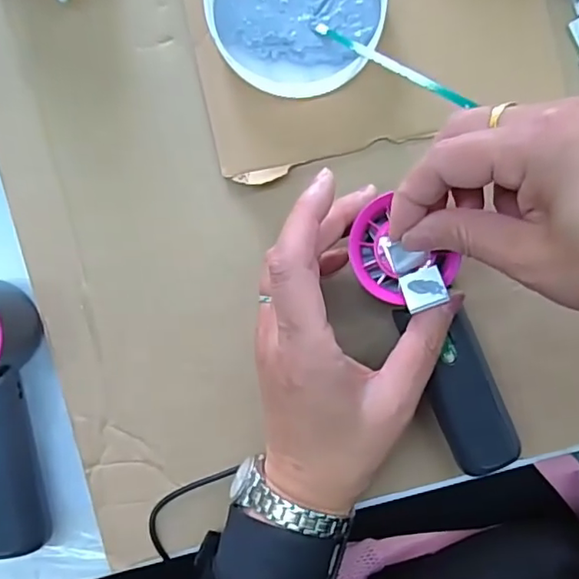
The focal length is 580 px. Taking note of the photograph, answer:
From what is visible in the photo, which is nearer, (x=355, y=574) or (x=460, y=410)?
(x=460, y=410)

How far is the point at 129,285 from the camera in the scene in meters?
0.363

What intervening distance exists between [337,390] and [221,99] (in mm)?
193

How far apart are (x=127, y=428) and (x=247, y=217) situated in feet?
0.475

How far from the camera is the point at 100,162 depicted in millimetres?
368

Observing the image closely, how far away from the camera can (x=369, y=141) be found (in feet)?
1.150

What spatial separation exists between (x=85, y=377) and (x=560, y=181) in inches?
10.98

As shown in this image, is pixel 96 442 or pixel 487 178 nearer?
pixel 487 178

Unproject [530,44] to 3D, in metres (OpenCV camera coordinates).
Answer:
(0.143, -0.144, 0.347)

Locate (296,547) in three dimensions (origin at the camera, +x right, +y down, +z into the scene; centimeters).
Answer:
(0.3, 13.4, 29.2)

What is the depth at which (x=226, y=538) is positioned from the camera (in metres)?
0.313

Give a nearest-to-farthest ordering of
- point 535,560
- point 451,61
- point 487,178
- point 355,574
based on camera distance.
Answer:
point 487,178 < point 535,560 < point 451,61 < point 355,574

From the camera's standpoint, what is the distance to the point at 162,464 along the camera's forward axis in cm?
35.0

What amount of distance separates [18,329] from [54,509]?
11.1 cm

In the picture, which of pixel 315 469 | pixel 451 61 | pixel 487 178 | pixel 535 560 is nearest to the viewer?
pixel 487 178

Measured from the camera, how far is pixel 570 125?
208 mm

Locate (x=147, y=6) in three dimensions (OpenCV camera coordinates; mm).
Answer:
(-82, -165, 370)

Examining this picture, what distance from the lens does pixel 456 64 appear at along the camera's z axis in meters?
0.353

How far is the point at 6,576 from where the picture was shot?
35.9cm

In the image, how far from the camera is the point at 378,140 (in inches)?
13.75

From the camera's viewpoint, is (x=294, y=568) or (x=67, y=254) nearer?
(x=294, y=568)

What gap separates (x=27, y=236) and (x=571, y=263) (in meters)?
0.299

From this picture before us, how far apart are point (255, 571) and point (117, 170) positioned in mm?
242
